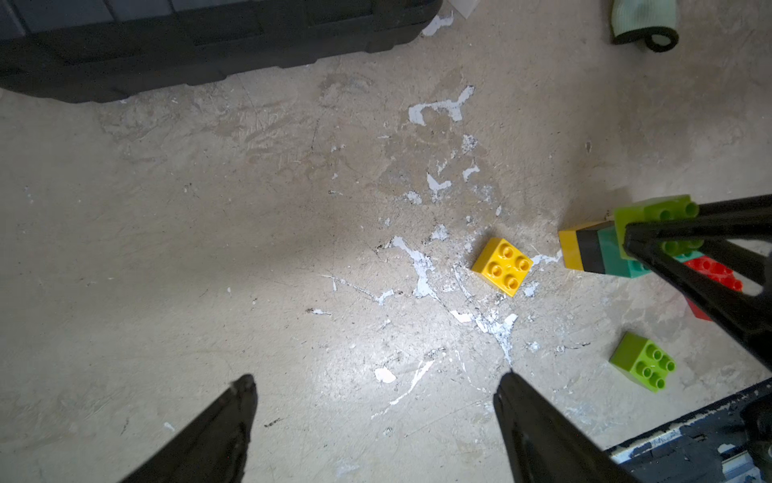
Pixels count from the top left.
Robot hand: nearer to the big black plastic tool case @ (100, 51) or to the lime green square brick @ (641, 361)?

the big black plastic tool case

